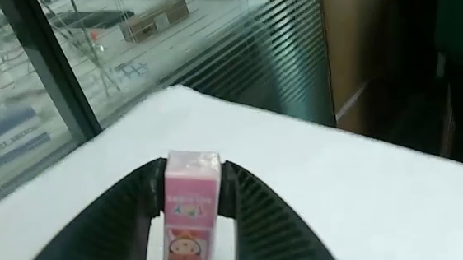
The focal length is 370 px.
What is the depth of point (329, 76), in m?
1.31
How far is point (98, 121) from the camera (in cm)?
75.5
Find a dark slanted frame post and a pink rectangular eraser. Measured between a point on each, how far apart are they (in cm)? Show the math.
Dark slanted frame post: pixel (25, 25), depth ≈ 60.4 cm
Pink rectangular eraser: pixel (188, 230), depth ≈ 12.9 cm
Gap in the image plane ≈ 34.1 cm
Depth gap = 60.4 - 12.9 = 47.5 cm
Straight-line distance = √(gap in the image plane² + depth gap²) = √(34.1² + 47.5²) = 58.5 cm
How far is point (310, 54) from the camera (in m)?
1.18
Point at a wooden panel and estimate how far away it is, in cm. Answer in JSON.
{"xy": [351, 7], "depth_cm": 126.5}
